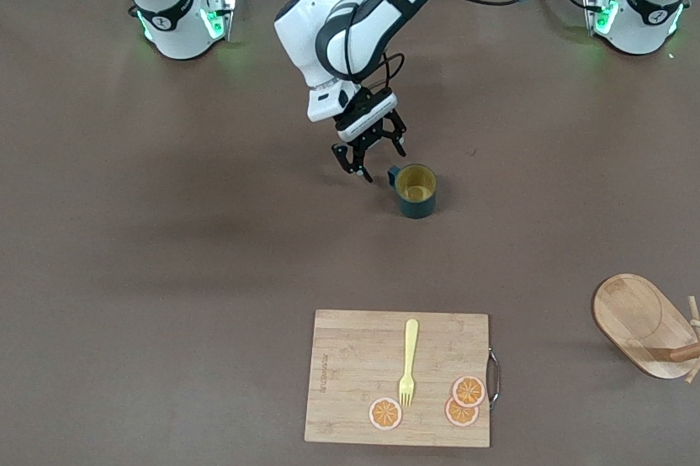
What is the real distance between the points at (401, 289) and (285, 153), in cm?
39.6
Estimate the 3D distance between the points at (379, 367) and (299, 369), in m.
0.152
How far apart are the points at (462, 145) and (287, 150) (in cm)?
38.0
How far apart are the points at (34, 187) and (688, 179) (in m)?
1.388
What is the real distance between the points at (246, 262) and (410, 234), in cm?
33.7
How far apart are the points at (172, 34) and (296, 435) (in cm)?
88.9
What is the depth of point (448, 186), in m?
1.166
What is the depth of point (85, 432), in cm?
100.6
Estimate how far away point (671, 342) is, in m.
1.033
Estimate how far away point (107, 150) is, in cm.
121.0
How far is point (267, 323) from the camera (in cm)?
107.6
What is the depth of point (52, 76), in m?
1.282
